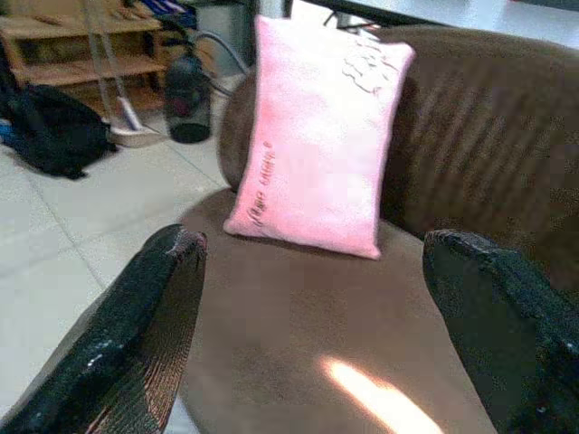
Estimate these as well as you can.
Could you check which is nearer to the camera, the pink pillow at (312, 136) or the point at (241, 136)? The pink pillow at (312, 136) is closest.
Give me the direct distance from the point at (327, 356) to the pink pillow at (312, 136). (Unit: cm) 32.8 cm or so.
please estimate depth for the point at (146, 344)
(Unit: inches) It's about 2.4 in away.
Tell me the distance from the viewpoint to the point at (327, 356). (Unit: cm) 47.8 cm from the camera.
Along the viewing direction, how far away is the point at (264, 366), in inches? The point at (264, 366) sits about 18.4 in away.
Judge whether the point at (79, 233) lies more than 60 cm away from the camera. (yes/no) Yes.
